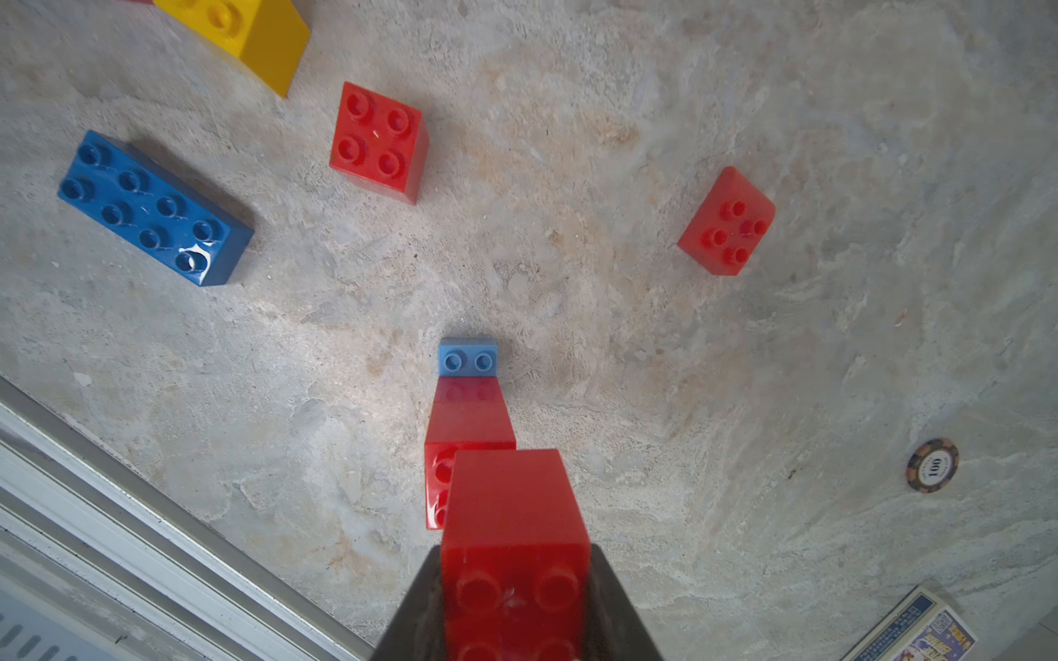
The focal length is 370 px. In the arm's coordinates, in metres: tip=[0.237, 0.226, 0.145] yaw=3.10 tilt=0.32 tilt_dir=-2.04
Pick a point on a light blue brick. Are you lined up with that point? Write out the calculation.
Light blue brick: at (468, 355)
Going straight down, the gripper lands at: (516, 559)
Offset right in the image ~ -0.011 m
Offset up in the image ~ 0.028 m
Image right, in the arm's axes = (cos(yaw), sin(yaw)) = (cos(3.10), sin(3.10)) = (-0.999, 0.042)
Image up, in the arm's axes = (-sin(yaw), cos(yaw)) = (-0.042, -0.999)
Move = offset right * image right + offset up * image up = -0.011 * (-0.999, 0.042) + 0.028 * (-0.042, -0.999) = (0.010, -0.028) m
New position = tip + move = (0.237, 0.226) + (0.010, -0.028) = (0.247, 0.198) m
Length of the move = sqrt(0.010**2 + (-0.028)**2) = 0.030 m
Lined up (within 0.02 m)? 0.030 >= 0.02, so no
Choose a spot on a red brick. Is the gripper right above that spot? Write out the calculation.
Red brick: at (515, 515)
Going straight down, the gripper lands at: (516, 559)
Offset right in the image ~ -0.002 m
Offset up in the image ~ 0.016 m
Image right, in the arm's axes = (cos(yaw), sin(yaw)) = (cos(3.10), sin(3.10)) = (-0.999, 0.042)
Image up, in the arm's axes = (-sin(yaw), cos(yaw)) = (-0.042, -0.999)
Move = offset right * image right + offset up * image up = -0.002 * (-0.999, 0.042) + 0.016 * (-0.042, -0.999) = (0.001, -0.016) m
New position = tip + move = (0.237, 0.226) + (0.001, -0.016) = (0.238, 0.210) m
Length of the move = sqrt(0.001**2 + (-0.016)**2) = 0.016 m
Lined up (within 0.02 m)? 0.016 < 0.02, so yes
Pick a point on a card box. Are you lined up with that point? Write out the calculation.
Card box: at (910, 635)
Going straight down, the gripper lands at: (516, 559)
Offset right in the image ~ 0.334 m
Offset up in the image ~ -0.192 m
Image right, in the arm's axes = (cos(yaw), sin(yaw)) = (cos(3.10), sin(3.10)) = (-0.999, 0.042)
Image up, in the arm's axes = (-sin(yaw), cos(yaw)) = (-0.042, -0.999)
Move = offset right * image right + offset up * image up = 0.334 * (-0.999, 0.042) + (-0.192) * (-0.042, -0.999) = (-0.326, 0.206) m
New position = tip + move = (0.237, 0.226) + (-0.326, 0.206) = (-0.089, 0.432) m
Length of the move = sqrt((-0.326)**2 + 0.206**2) = 0.386 m
Lined up (within 0.02 m)? 0.386 >= 0.02, so no
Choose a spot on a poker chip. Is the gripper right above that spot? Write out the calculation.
Poker chip: at (932, 465)
Going straight down, the gripper lands at: (516, 559)
Offset right in the image ~ 0.336 m
Offset up in the image ~ -0.061 m (measured parallel to the ground, though from here the point appears above the landing spot)
Image right, in the arm's axes = (cos(yaw), sin(yaw)) = (cos(3.10), sin(3.10)) = (-0.999, 0.042)
Image up, in the arm's axes = (-sin(yaw), cos(yaw)) = (-0.042, -0.999)
Move = offset right * image right + offset up * image up = 0.336 * (-0.999, 0.042) + (-0.061) * (-0.042, -0.999) = (-0.333, 0.075) m
New position = tip + move = (0.237, 0.226) + (-0.333, 0.075) = (-0.096, 0.301) m
Length of the move = sqrt((-0.333)**2 + 0.075**2) = 0.341 m
Lined up (within 0.02 m)? 0.341 >= 0.02, so no
